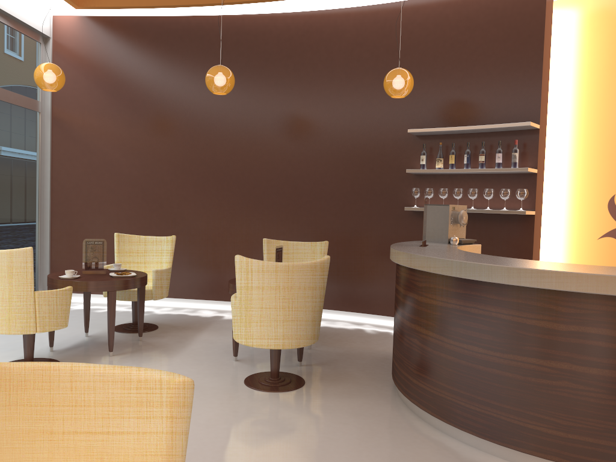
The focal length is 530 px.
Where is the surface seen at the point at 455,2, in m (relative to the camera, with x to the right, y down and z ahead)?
(1.63, -2.53, 5.89)

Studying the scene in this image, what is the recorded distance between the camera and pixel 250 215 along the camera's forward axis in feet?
22.6

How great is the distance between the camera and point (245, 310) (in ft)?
12.7

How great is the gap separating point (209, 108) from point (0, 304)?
12.4 ft

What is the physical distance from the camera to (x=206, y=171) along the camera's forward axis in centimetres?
698

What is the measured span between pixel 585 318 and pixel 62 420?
2.46 meters

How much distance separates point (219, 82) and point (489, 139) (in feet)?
9.49

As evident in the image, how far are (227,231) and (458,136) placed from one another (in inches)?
122

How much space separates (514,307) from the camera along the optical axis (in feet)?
9.57

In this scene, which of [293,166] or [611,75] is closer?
[611,75]

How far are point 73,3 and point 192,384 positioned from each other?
7039mm

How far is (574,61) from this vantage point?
587 centimetres

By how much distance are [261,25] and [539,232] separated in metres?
4.16

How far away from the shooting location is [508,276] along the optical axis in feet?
9.47

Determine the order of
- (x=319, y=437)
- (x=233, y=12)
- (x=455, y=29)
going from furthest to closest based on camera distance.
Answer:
(x=233, y=12) → (x=455, y=29) → (x=319, y=437)

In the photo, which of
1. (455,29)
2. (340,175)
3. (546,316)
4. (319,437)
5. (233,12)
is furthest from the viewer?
(233,12)

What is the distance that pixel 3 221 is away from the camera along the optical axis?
20.9ft

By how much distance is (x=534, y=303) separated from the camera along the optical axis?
2.85 meters

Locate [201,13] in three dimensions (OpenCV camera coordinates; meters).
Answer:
(-1.41, -2.87, 7.04)

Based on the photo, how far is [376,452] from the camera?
120 inches

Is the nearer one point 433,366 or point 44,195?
point 433,366

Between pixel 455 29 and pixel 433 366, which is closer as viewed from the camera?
pixel 433 366

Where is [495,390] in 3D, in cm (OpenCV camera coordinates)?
(105, 90, 300)
